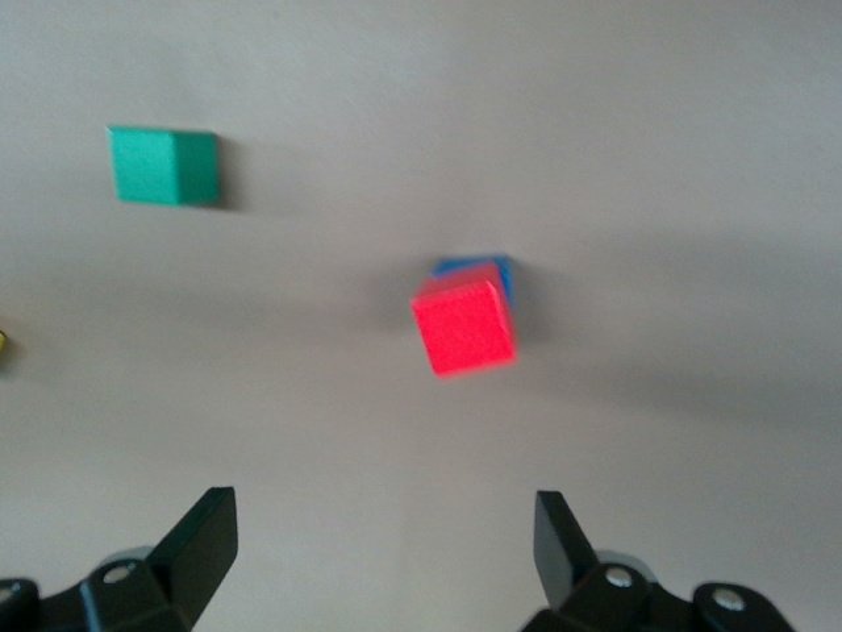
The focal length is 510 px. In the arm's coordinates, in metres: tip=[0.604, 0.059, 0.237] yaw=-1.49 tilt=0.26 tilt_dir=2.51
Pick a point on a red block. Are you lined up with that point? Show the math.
Red block: pixel (461, 308)
Going straight down, the gripper lands at: (445, 343)
Gap right in the image ≈ 0.009 m
Gap up in the image ≈ 0.021 m
Image right, in the arm's axes = (cos(yaw), sin(yaw)) = (cos(-1.49), sin(-1.49)) = (0.081, -0.997)
Image up, in the arm's axes = (-sin(yaw), cos(yaw)) = (0.997, 0.081)
Move = gap right × image right + gap up × image up = 0.009 × (0.081, -0.997) + 0.021 × (0.997, 0.081) = (0.022, -0.007) m
New position = tip + move = (0.604, 0.059) + (0.022, -0.007) = (0.626, 0.052) m
Distance to move = √(0.022² + (-0.007)²) = 0.023 m
Lined up (within 0.02 m)? 0.023 ≥ 0.02, so no
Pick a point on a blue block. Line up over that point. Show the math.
Blue block: pixel (449, 263)
Going straight down, the gripper lands at: (445, 343)
Gap right in the image ≈ -0.008 m
Gap up in the image ≈ 0.030 m
Image right, in the arm's axes = (cos(yaw), sin(yaw)) = (cos(-1.49), sin(-1.49)) = (0.081, -0.997)
Image up, in the arm's axes = (-sin(yaw), cos(yaw)) = (0.997, 0.081)
Move = gap right × image right + gap up × image up = -0.008 × (0.081, -0.997) + 0.030 × (0.997, 0.081) = (0.029, 0.010) m
New position = tip + move = (0.604, 0.059) + (0.029, 0.010) = (0.633, 0.069) m
Distance to move = √(0.029² + 0.010²) = 0.031 m
Lined up before the move (within 0.02 m)? 0.031 ≥ 0.02, so no
